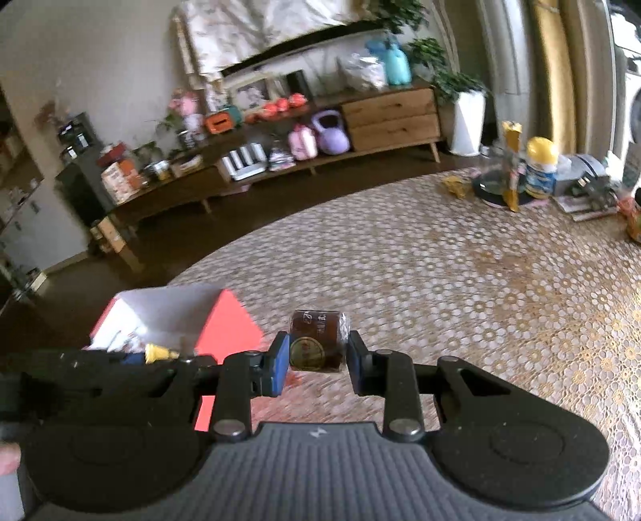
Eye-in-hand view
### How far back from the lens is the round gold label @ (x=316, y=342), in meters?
0.131m.

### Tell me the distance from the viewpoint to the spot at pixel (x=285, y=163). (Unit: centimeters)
170.9cm.

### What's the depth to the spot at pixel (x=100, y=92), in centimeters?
161.3cm.

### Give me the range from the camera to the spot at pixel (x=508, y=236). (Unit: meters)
0.410m.

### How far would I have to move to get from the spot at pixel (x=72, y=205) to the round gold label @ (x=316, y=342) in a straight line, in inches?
119.7in.

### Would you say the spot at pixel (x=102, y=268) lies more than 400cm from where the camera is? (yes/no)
No.

